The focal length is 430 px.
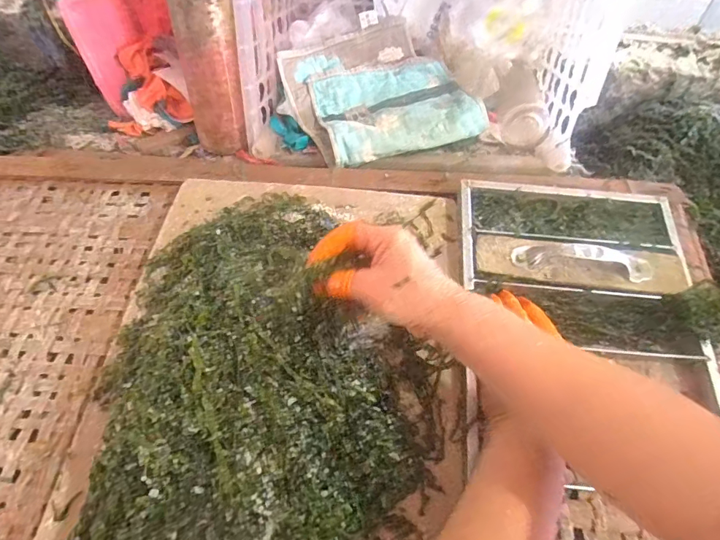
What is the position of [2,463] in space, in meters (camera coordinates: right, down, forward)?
(-0.329, 0.178, 0.399)

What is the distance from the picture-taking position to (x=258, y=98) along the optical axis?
23.45 inches

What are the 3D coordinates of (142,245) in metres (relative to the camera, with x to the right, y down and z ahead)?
(-0.261, -0.029, 0.521)

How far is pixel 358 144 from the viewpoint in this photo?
583 millimetres

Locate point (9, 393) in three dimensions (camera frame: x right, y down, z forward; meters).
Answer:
(-0.352, 0.124, 0.435)

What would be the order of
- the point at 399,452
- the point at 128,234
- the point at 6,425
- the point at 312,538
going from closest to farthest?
1. the point at 312,538
2. the point at 399,452
3. the point at 6,425
4. the point at 128,234

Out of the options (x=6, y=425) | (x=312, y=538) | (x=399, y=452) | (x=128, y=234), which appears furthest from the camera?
(x=128, y=234)

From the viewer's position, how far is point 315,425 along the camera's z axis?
0.362 m

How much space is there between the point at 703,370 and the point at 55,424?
630 millimetres

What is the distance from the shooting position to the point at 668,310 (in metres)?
0.444

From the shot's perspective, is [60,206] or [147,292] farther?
[60,206]

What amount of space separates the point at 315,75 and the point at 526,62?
1.159 feet

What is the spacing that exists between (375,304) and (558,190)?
1.043 feet

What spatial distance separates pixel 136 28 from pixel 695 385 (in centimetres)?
94.2

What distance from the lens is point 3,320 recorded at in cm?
47.3

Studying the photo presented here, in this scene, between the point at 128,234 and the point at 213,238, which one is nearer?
the point at 213,238

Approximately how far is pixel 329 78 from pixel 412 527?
0.603m

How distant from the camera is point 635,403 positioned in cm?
26.1

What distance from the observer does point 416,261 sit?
340 mm

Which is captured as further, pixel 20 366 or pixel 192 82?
pixel 192 82

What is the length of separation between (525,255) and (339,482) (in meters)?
0.295

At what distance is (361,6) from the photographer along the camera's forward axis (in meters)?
0.710

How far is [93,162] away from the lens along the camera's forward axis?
59.9 cm
